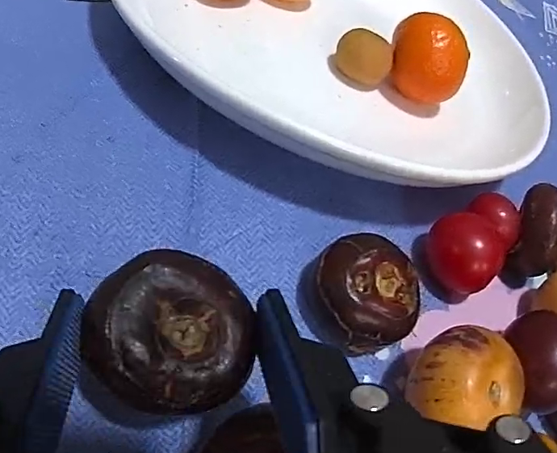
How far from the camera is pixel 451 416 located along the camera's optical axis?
5.24 inches

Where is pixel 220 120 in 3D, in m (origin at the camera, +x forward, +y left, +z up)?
(0.206, 0.024, 0.045)

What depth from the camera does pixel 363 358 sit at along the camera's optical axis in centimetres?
16.9

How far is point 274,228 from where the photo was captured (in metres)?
0.185

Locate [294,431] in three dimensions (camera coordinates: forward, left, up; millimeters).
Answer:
(85, -4, -37)

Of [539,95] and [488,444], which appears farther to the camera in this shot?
[539,95]

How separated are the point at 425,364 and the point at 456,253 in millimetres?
52

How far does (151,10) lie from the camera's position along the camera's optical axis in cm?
21.6

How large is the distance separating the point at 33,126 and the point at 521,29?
43.0 cm

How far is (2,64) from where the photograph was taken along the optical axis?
18.6cm

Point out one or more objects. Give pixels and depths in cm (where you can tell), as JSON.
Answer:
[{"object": "white oval plate", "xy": [232, 111], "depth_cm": 17.4}, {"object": "dark brown water chestnut", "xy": [166, 330]}]

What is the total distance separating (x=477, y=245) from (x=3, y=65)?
0.694 ft

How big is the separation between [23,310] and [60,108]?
0.291 ft

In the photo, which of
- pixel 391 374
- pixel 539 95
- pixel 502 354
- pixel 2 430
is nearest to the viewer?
pixel 2 430

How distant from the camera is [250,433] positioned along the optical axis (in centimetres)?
11.3

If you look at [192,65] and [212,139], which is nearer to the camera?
[192,65]

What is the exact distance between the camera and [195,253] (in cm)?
16.8

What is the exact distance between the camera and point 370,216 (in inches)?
8.08
